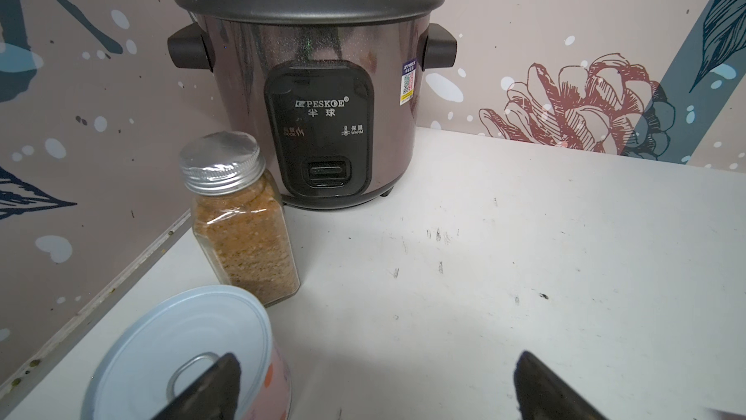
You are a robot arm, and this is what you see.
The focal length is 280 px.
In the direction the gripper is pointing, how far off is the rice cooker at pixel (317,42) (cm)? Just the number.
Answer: 13.2
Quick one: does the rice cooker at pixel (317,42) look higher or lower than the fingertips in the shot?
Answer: higher
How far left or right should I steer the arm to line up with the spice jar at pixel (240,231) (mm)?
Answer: 78 to the left
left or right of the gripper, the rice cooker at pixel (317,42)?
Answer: left
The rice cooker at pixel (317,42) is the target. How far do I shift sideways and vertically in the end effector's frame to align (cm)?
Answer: 3.5 to the left and 9.5 up
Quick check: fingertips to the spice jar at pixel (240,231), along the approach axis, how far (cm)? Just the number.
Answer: 7.5
